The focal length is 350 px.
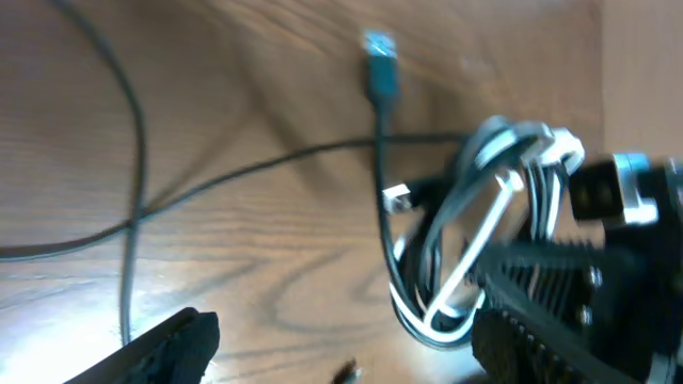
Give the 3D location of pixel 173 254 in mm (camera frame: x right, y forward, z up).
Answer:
(-120, 242, -43)

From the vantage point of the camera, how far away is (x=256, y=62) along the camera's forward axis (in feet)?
0.903

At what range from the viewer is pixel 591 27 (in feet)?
2.308

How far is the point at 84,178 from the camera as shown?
211mm

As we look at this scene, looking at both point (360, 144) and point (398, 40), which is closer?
point (360, 144)

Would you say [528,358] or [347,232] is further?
[347,232]

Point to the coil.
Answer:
[459,256]

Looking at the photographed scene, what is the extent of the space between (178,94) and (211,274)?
5.21 inches

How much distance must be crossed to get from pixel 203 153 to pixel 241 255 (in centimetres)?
8.3

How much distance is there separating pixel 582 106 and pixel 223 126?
27.85 inches

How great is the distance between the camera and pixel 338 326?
33.0cm

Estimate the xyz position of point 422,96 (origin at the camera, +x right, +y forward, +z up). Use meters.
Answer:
(0.088, 0.394, 0.110)

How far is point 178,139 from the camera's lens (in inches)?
9.54

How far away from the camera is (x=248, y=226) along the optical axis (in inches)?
10.78

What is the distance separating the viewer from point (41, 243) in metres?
0.199

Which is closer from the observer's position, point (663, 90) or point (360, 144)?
point (360, 144)

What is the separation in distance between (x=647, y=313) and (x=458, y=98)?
1.046ft

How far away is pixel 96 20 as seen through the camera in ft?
0.698
